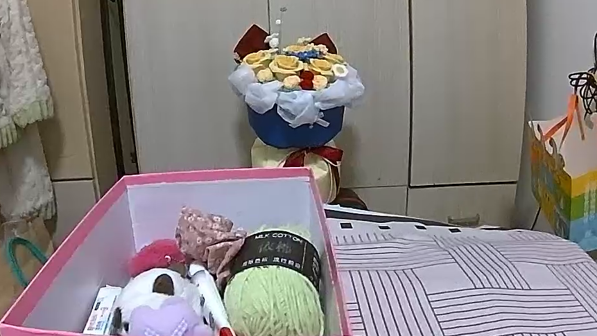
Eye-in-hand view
Measured point to point, the flower bouquet at (x=296, y=90) and the striped bed cover at (x=524, y=299) are 0.590 m apart.
Side to side, the width of the flower bouquet is about 0.261 m.
